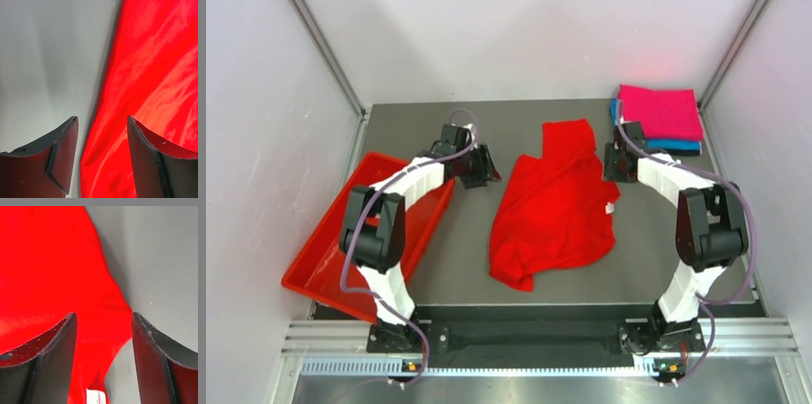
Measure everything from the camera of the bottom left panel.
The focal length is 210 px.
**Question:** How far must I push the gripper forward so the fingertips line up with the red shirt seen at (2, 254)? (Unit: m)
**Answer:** 0.059 m.

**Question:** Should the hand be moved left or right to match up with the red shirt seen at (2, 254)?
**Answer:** Left.

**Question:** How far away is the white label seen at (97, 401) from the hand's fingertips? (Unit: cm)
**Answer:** 9.8 cm.

